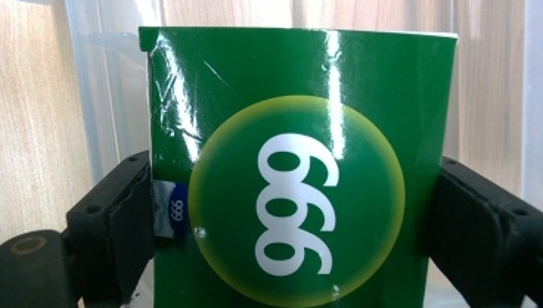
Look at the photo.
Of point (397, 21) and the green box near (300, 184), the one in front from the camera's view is the green box near (300, 184).
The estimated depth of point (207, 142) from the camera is 8 cm.
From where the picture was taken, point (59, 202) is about 18 cm away.
